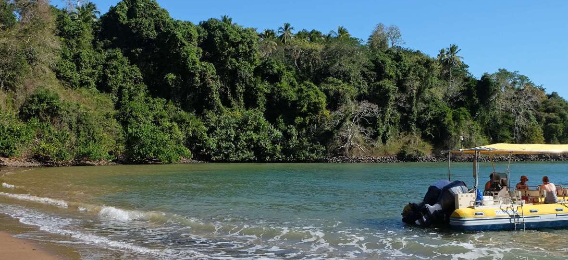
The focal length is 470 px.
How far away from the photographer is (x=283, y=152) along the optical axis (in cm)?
4432

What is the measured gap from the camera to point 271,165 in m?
38.5

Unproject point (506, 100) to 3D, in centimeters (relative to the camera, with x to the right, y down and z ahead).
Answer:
(2462, -322, 5056)

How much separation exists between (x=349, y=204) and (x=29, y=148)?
1022 inches

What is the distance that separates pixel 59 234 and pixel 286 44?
156ft

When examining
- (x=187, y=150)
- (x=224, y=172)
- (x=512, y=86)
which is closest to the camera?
(x=224, y=172)

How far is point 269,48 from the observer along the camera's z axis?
5301 cm

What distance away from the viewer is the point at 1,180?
22.3 metres

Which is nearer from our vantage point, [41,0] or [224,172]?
[224,172]

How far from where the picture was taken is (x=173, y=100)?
45.6 m

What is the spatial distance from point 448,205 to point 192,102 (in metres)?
37.0

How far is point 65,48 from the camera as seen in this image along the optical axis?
41978 millimetres

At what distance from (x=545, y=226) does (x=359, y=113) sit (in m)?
34.1

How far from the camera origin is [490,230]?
36.0 feet

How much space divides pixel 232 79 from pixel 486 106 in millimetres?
27529

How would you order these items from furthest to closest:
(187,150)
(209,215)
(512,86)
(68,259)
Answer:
(512,86) > (187,150) > (209,215) > (68,259)

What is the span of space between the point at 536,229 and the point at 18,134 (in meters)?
29.6

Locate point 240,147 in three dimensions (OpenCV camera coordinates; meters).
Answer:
(-3.85, 1.56, 42.58)

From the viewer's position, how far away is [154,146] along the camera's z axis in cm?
3793

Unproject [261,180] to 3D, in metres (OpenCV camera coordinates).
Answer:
(-1.14, 2.59, 24.43)

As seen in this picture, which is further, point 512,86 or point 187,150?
point 512,86

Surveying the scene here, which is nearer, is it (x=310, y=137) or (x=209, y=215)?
(x=209, y=215)

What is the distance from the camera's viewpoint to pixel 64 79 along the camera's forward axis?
40538 mm
